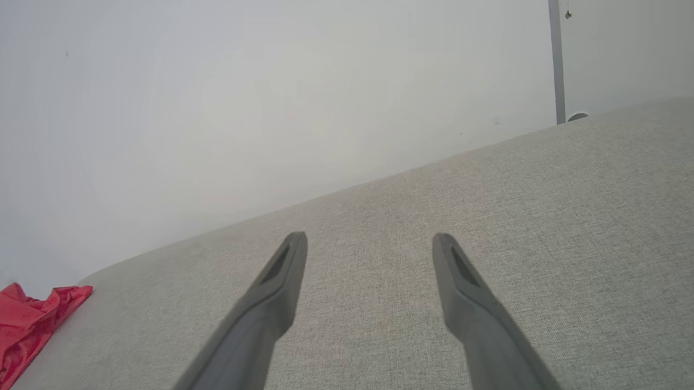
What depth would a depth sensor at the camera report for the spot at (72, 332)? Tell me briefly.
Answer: Maybe 42.5cm.
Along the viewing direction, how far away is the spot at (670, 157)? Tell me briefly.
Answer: 25.5cm from the camera.
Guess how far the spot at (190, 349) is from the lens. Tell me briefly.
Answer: Roughly 29.3cm from the viewpoint.
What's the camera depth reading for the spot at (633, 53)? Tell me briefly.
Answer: Depth: 50.2cm.
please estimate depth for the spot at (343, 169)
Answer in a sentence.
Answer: I'd say 60.2cm.
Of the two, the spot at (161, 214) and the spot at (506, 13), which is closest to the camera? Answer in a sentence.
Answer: The spot at (506, 13) is closer to the camera.
